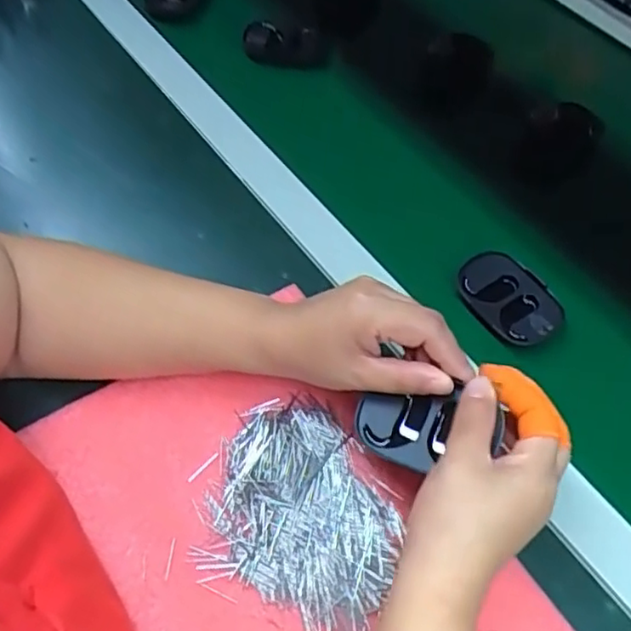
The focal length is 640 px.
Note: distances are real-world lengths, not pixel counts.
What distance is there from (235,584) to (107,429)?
0.139m

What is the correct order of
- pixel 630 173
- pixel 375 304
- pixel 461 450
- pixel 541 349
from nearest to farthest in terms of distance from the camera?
pixel 461 450 < pixel 375 304 < pixel 541 349 < pixel 630 173

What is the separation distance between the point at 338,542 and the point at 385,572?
0.111 ft

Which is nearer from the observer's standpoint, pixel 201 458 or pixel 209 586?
pixel 209 586

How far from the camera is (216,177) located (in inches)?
23.70

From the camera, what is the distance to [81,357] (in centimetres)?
44.0

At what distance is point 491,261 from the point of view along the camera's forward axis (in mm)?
509

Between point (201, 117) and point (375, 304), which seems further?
point (201, 117)

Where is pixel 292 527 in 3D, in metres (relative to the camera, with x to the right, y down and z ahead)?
(-0.014, 0.132, 0.400)

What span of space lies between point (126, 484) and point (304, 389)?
13.3 cm

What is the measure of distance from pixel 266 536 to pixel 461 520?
135mm

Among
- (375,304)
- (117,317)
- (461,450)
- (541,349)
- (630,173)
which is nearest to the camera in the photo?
(461,450)

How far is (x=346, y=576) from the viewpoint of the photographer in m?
0.389

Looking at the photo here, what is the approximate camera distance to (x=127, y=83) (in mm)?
678

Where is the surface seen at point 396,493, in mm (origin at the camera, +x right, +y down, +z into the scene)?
(53, 117, 418)

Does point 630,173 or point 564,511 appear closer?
point 564,511

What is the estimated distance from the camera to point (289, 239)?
0.548 meters

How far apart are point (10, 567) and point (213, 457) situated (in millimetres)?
165

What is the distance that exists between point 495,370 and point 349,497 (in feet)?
0.411

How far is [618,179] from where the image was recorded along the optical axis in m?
0.630

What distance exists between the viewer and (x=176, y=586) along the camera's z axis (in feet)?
1.277

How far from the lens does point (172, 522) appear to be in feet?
1.349

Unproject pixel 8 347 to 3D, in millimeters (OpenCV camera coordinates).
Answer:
(-205, 21, 439)
